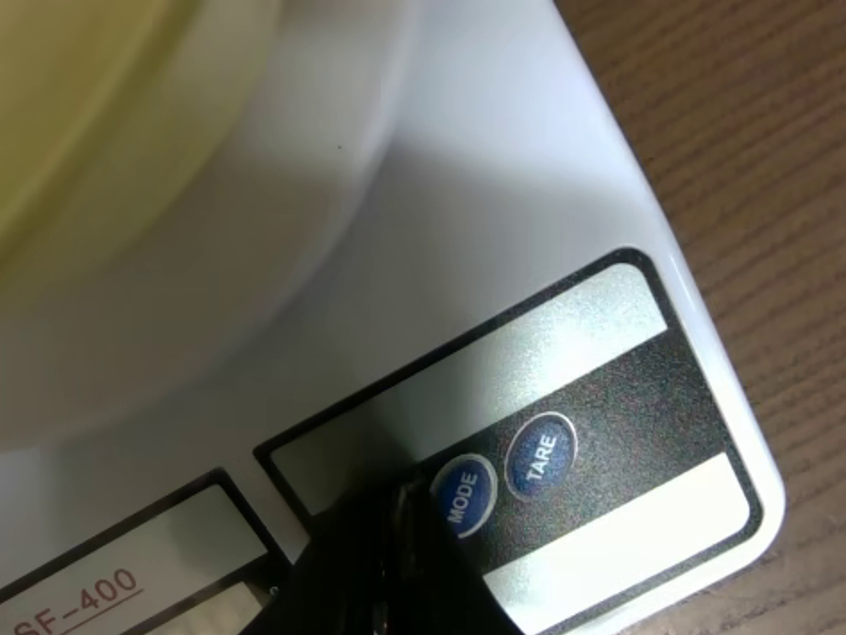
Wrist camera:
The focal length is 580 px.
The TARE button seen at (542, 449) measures 0.014 meters across.
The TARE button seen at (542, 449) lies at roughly 0.093 meters from the camera.
